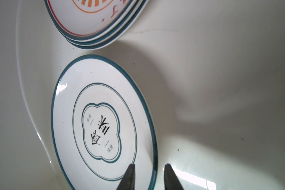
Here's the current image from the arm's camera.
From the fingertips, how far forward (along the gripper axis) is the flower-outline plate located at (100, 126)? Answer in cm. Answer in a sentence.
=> In the gripper's forward direction, the gap from the tips to the flower-outline plate located at (100, 126) measures 5.7cm.
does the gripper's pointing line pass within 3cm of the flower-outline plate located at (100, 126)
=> no
